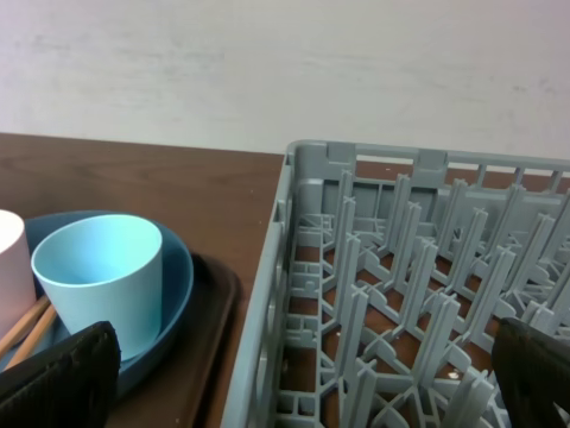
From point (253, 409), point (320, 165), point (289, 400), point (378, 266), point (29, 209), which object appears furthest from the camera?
point (29, 209)

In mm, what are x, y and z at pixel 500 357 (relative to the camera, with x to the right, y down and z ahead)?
(53, 35, 92)

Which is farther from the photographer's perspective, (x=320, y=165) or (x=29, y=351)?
(x=320, y=165)

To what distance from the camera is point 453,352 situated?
27.3 cm

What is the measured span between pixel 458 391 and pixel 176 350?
0.192 meters

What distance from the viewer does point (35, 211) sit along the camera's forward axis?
44.7 centimetres

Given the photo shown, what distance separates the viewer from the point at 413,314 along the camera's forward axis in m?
0.298

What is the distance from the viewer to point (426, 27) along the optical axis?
507mm

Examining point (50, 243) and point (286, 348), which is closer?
point (50, 243)

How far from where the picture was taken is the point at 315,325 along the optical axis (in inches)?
11.65

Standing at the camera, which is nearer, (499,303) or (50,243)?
(50,243)

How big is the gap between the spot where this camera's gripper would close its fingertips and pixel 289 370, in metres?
0.192

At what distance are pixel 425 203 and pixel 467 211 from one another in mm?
46

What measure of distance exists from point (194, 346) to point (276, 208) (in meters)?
0.120

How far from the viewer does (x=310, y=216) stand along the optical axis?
1.395ft

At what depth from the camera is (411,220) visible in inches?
13.35

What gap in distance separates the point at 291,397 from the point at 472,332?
153 millimetres

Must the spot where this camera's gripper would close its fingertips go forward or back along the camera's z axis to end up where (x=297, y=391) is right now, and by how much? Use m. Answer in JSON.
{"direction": "forward", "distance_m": 0.161}

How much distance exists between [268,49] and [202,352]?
0.422 meters

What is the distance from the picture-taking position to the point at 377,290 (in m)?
0.342

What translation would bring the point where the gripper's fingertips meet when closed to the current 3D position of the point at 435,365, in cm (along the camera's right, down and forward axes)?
(9.5, 6.4, 15.2)

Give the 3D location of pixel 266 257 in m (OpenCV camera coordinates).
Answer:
(-0.011, 0.026, 0.232)

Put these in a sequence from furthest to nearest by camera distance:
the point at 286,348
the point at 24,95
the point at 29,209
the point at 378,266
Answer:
1. the point at 24,95
2. the point at 29,209
3. the point at 378,266
4. the point at 286,348

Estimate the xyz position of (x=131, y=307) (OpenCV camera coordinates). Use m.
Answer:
(-0.096, 0.058, 0.243)

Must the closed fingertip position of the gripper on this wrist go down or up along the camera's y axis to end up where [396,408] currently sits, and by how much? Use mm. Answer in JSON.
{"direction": "down", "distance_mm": 87}

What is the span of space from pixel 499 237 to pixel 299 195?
0.687 ft

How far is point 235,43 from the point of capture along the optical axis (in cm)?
54.2
